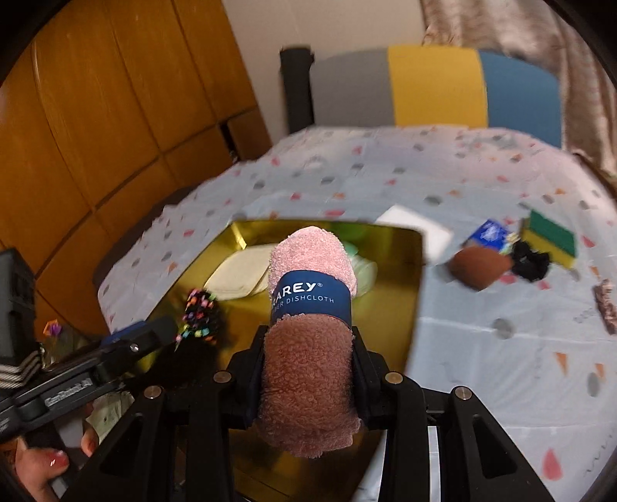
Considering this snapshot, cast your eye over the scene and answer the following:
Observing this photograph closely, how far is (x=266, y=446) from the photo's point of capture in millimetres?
161

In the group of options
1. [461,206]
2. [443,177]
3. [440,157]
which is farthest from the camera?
[440,157]

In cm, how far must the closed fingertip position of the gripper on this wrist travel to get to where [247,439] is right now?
13.3

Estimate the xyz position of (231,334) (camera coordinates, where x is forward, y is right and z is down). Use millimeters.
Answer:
(259, -87, 75)

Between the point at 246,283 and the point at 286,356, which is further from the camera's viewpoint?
the point at 246,283

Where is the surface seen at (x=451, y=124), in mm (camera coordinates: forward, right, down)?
(656, 555, -553)

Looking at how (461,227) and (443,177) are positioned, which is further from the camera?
(443,177)

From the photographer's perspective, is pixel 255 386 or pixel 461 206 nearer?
pixel 255 386

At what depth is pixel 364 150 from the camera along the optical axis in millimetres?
547

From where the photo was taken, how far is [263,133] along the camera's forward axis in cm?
135.2

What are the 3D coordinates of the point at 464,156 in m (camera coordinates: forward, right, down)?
(0.492, 0.432, -0.310)

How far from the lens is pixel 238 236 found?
0.361m

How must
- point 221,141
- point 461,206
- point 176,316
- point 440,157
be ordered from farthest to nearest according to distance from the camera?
point 221,141 > point 440,157 > point 461,206 > point 176,316

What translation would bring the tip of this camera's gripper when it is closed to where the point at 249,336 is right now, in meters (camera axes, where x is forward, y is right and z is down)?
(0.122, -0.065, 0.038)

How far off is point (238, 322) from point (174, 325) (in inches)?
5.05

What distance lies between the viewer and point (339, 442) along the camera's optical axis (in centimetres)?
7.4

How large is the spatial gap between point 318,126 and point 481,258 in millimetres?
998

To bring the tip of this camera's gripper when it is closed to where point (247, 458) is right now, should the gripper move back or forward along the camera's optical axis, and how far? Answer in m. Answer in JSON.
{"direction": "forward", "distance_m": 0.024}

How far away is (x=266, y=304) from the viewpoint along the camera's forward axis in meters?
0.279

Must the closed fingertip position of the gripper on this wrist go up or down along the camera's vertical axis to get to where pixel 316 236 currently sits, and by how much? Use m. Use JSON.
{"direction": "up", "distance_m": 0.055}

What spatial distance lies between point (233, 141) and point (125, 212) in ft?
2.362

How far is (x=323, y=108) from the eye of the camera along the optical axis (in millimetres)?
890

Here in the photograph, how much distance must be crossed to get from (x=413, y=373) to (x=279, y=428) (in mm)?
154

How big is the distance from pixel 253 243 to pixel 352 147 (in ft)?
1.313

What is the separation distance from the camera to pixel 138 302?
1.166 ft

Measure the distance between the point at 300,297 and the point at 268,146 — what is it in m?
1.582

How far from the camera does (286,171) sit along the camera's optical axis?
565 mm
